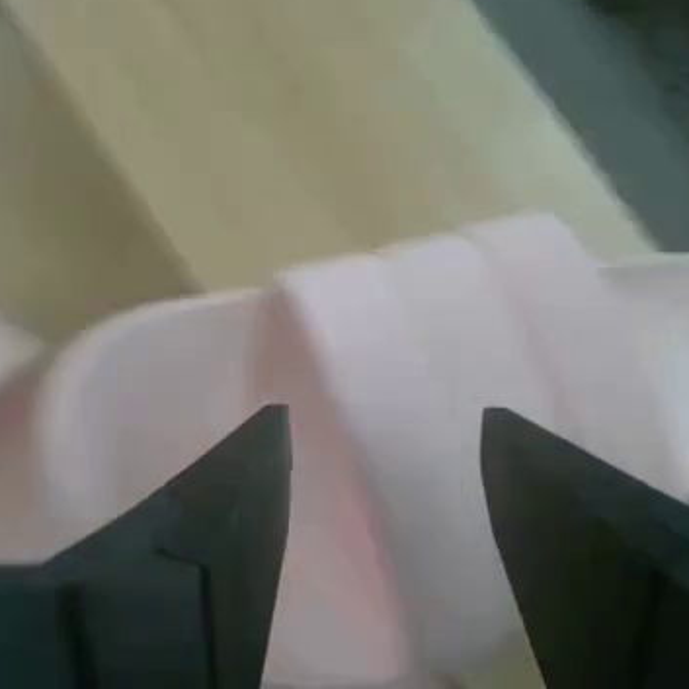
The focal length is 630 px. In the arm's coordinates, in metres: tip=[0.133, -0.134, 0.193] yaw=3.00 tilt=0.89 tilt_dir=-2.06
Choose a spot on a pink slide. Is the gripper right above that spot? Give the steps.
Pink slide: at (584, 350)
Spot straight below the gripper: (272, 509)
Gap right in the image ≈ 0.062 m
Gap up in the image ≈ 0.034 m
Image right, in the arm's axes = (cos(yaw), sin(yaw)) = (cos(3.00), sin(3.00)) = (-0.990, 0.141)
Image up, in the arm's axes = (-sin(yaw), cos(yaw)) = (-0.141, -0.990)
Move = gap right · image right + gap up · image up = 0.062 · (-0.990, 0.141) + 0.034 · (-0.141, -0.990) = (-0.066, -0.025) m
Target = tip + move = (0.133, -0.134) + (-0.066, -0.025) = (0.067, -0.159) m
Distance to move = √((-0.066)² + (-0.025)²) = 0.071 m
Lined up (within 0.02 m)? 0.071 ≥ 0.02, so no
